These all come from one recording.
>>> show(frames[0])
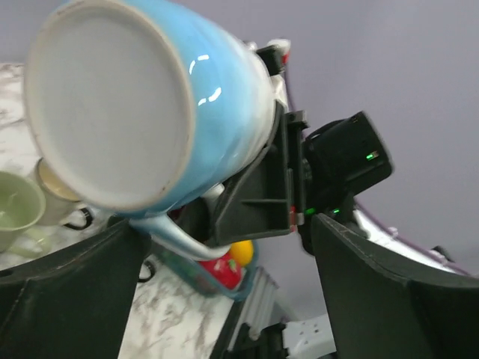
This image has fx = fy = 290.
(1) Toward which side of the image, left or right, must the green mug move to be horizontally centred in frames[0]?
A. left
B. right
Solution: B.
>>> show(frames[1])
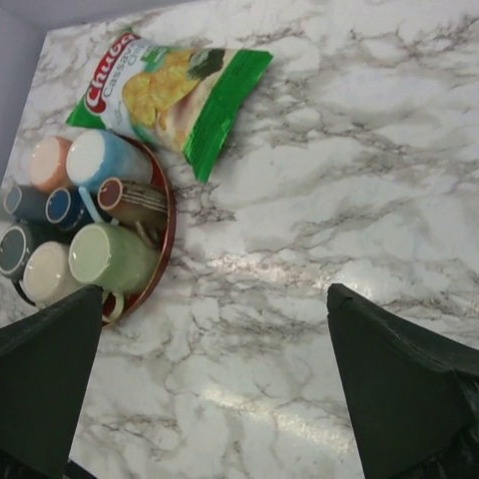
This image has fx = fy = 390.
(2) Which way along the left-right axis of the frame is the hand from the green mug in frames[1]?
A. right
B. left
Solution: A.
